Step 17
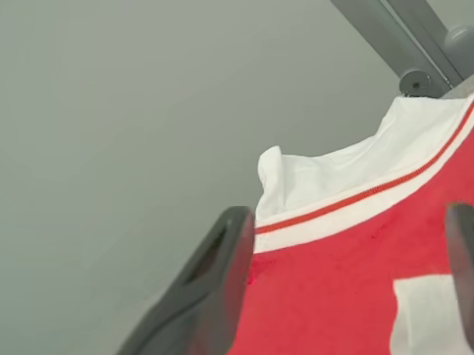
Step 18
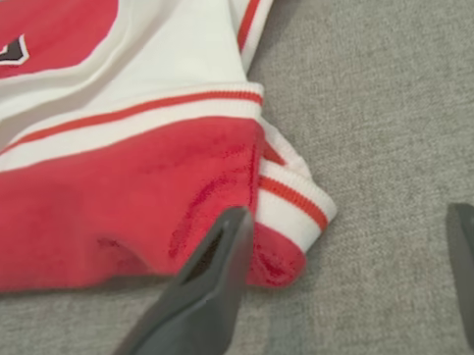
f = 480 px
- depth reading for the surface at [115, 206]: 5.2 in
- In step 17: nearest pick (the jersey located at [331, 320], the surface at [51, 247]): The jersey located at [331, 320]
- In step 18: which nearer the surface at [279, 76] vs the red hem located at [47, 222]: The red hem located at [47, 222]
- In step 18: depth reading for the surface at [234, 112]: 5.1 in
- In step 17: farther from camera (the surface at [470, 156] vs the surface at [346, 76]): The surface at [346, 76]
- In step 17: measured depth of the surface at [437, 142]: 8.2 in
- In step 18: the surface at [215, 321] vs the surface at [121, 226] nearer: The surface at [215, 321]
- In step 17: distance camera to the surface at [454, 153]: 7.6 in
